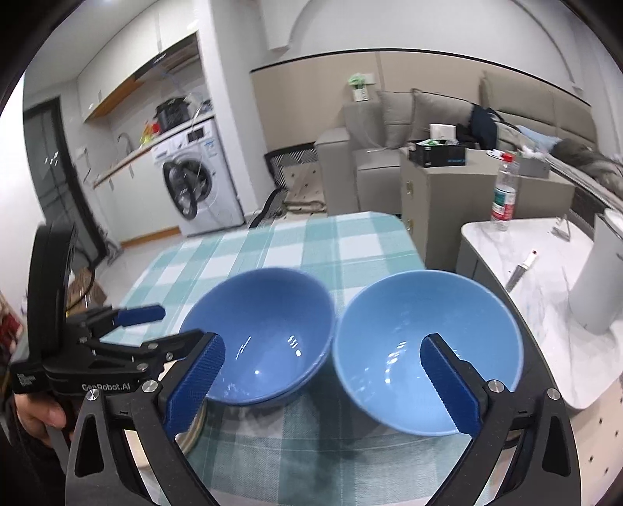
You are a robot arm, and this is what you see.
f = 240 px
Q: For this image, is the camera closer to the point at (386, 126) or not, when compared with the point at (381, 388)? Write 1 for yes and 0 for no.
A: 0
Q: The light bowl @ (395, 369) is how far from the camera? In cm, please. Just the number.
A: 22.8
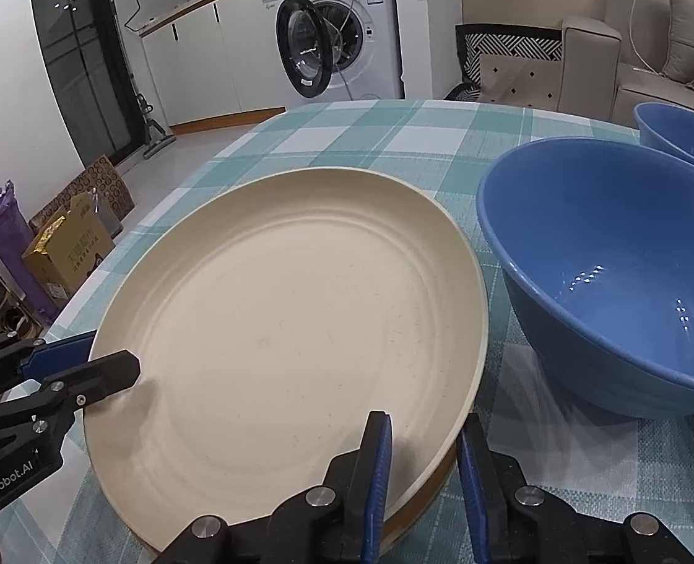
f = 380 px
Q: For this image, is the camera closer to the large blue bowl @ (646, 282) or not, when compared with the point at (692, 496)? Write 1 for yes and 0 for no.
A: 0
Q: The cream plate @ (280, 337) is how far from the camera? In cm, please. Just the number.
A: 17.1
